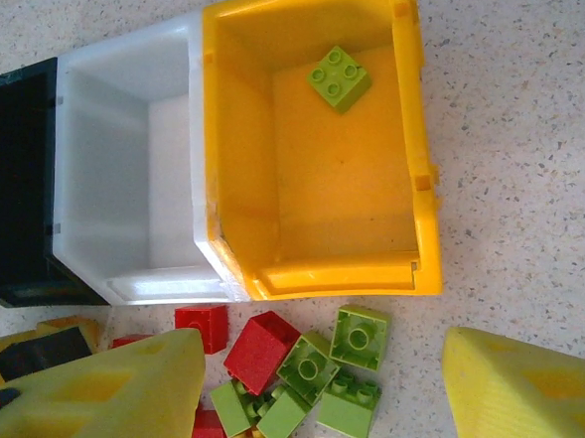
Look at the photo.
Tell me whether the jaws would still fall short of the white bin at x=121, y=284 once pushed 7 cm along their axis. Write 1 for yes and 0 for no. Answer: 1
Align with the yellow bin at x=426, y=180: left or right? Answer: right
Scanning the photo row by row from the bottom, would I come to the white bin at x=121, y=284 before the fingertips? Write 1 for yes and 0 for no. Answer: 0
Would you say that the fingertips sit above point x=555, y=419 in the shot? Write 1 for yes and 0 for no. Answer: 1
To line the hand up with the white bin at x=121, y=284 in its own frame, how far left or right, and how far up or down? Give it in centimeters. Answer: left 14.1 cm / down 10.1 cm
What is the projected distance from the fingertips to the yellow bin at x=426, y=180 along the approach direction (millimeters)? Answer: 98 mm
